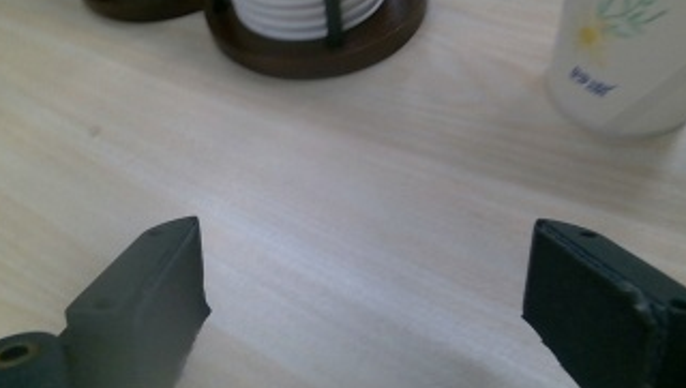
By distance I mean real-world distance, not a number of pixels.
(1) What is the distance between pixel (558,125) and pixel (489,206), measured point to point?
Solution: 4.6 cm.
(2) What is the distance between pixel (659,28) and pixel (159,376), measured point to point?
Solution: 15.4 cm.
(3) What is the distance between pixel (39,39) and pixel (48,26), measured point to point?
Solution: 1.0 cm.
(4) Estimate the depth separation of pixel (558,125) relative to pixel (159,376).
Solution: 10.7 cm.
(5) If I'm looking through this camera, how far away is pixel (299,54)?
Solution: 19.6 cm.
